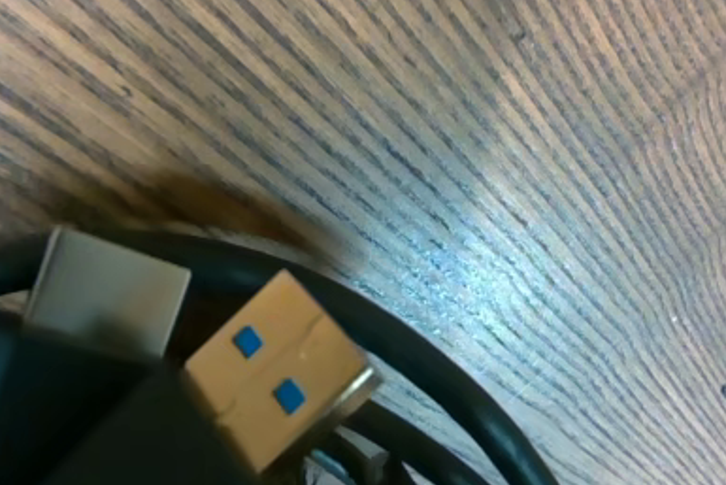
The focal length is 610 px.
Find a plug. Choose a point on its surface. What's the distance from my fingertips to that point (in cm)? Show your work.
Where the fingertips would meet: pixel (337, 480), depth ≈ 9.5 cm
Plug: pixel (280, 374), depth ≈ 6.5 cm
Forward = object depth - fingertip depth = 6.5 - 9.5 = -3.0 cm
Right of the fingertips ≈ -0.6 cm
Down from the fingertips ≈ -2.2 cm
Straight-line distance = sqrt(forward^2 + right^2 + down^2) = sqrt((-3.0)^2 + (-0.6)^2 + (-2.2)^2) = 3.8 cm
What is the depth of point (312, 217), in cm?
8.4
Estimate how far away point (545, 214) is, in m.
0.101
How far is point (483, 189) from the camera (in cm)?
9.3
